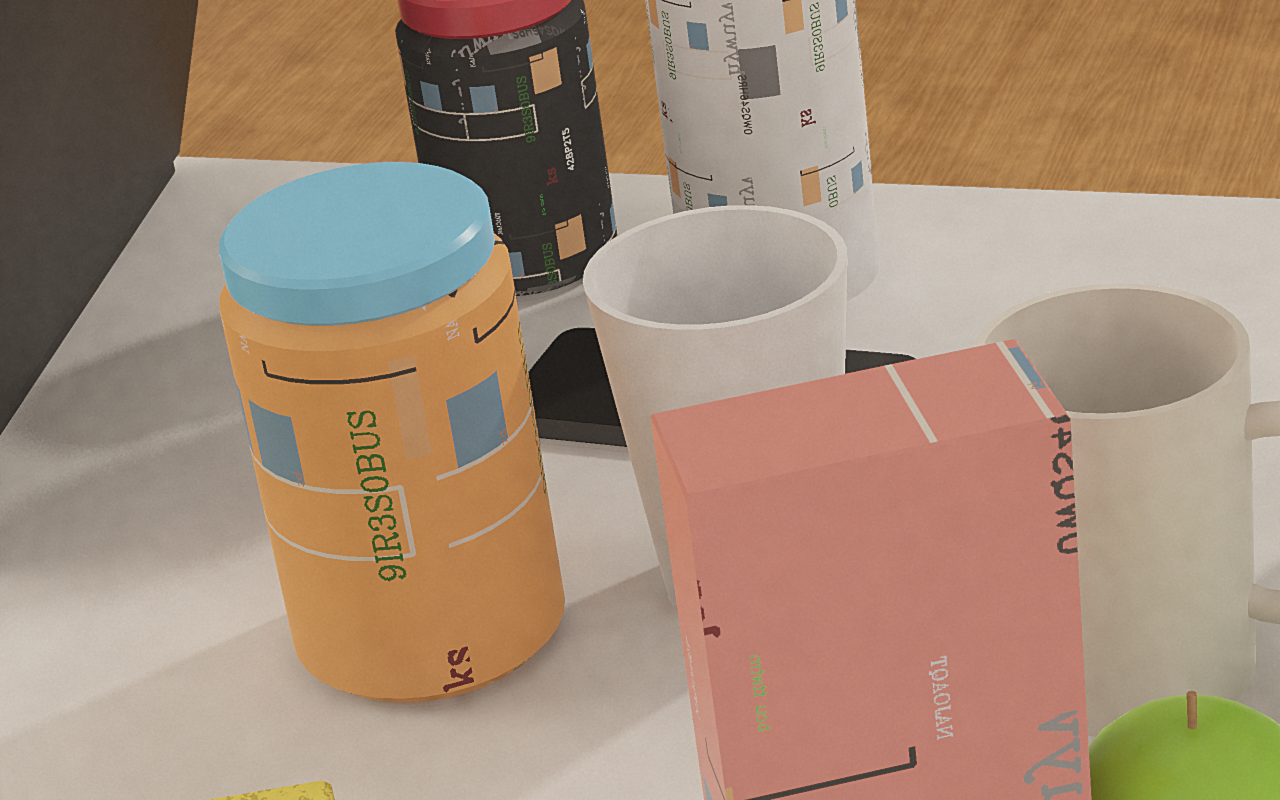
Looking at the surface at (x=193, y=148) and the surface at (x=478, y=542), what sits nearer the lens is the surface at (x=478, y=542).
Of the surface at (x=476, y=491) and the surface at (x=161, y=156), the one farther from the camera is the surface at (x=161, y=156).
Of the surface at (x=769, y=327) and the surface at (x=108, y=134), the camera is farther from the surface at (x=108, y=134).
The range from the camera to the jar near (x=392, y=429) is 820 mm.
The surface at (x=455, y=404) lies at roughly 824 mm from the camera.
